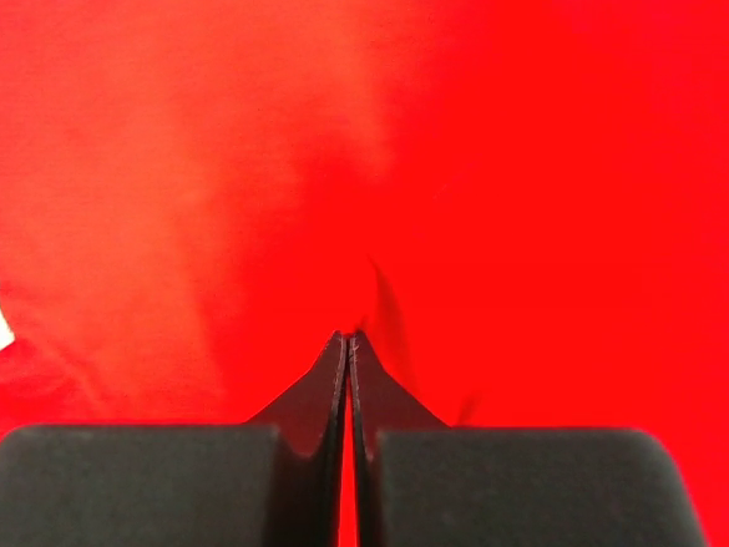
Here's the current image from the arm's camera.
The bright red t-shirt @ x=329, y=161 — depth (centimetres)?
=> 19 centimetres
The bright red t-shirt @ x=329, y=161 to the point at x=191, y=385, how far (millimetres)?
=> 130 millimetres
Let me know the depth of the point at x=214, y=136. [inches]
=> 8 inches
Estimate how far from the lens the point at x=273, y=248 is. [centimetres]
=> 21 centimetres
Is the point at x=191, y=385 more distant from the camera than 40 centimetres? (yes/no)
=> no
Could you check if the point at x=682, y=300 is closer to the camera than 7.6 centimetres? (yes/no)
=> no
